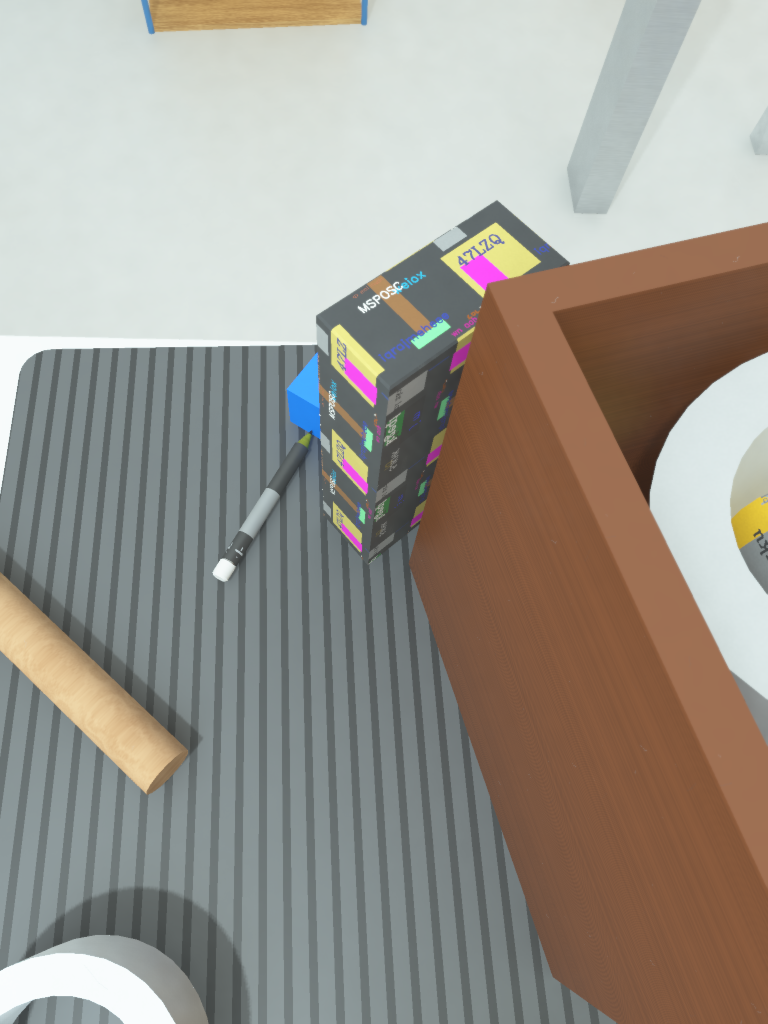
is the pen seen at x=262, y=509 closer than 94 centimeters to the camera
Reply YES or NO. YES
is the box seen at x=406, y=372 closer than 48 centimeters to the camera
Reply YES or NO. YES
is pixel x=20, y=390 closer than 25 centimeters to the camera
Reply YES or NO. NO
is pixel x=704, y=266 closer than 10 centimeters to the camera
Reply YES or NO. NO
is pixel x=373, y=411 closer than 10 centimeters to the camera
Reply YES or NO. NO
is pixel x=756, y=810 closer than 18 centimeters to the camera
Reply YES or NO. YES
